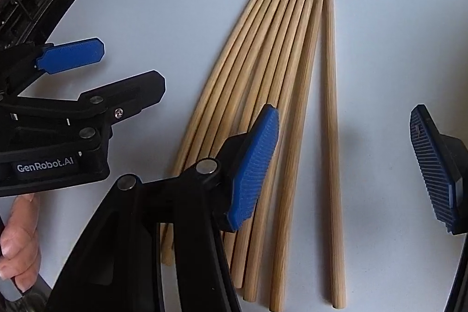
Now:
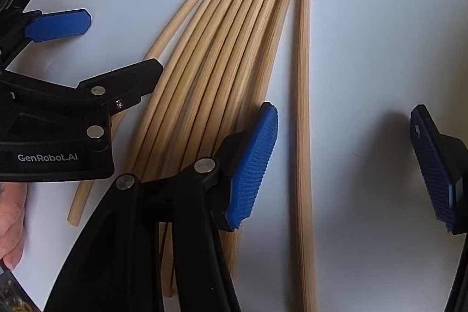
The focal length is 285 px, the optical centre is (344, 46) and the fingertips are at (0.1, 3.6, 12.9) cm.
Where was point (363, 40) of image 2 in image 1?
[380, 66]
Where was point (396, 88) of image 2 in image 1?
[409, 104]
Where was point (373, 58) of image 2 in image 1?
[389, 81]
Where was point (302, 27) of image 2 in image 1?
[328, 61]
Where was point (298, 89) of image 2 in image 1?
[329, 114]
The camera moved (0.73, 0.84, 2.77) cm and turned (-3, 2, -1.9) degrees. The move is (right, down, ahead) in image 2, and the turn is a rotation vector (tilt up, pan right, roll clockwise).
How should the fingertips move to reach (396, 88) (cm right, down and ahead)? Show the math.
In image 1: (409, 104)
Lens distortion: small
Corrected for the turn = (409, 104) rotated by (3, -2, 1.9) degrees = (396, 90)
Parallax in y = 90 − 88 = 2 px, too small to triangulate
Depth ≈ 13.8 cm
Right of the camera = (x − centre x) × depth ÷ focal length = (396 − 344) × 13.8 ÷ 285 = 2.5 cm
Down from the camera = (y − centre y) × depth ÷ focal length = (88 − 46) × 13.8 ÷ 285 = 2.0 cm
From the fingertips = (right, down, depth) − fingertips = (2.5, 2.0, 13.8) − (0.1, 3.6, 12.9) = (2.4, -1.6, 0.9) cm
Would closing now pinch that exact spot? maybe
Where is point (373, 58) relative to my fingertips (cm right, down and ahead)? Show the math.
In image 1: (389, 81)
Lens distortion: small
Corrected for the turn = (389, 81) rotated by (3, -2, 1.9) degrees = (378, 67)
Parallax in y = 67 − 58 = 9 px, too small to triangulate
Depth ≈ 14.8 cm
Right of the camera = (x − centre x) × depth ÷ focal length = (373 − 344) × 14.8 ÷ 285 = 1.5 cm
Down from the camera = (y − centre y) × depth ÷ focal length = (58 − 46) × 14.8 ÷ 285 = 0.6 cm
From the fingertips = (right, down, depth) − fingertips = (1.5, 0.6, 14.8) − (0.1, 3.6, 12.9) = (1.4, -3.0, 1.9) cm
Would closing now pinch that exact spot? no
